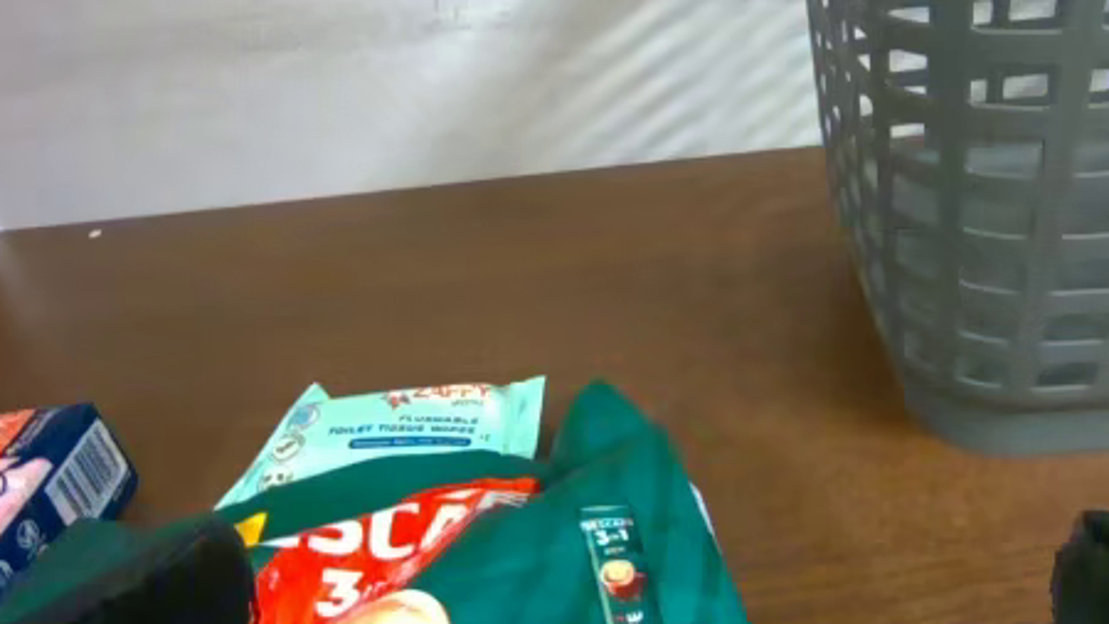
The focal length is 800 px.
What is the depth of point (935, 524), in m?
0.305
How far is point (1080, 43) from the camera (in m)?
0.211
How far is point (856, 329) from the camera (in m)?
0.415
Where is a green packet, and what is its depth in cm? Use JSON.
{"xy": [336, 432], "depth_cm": 32.6}
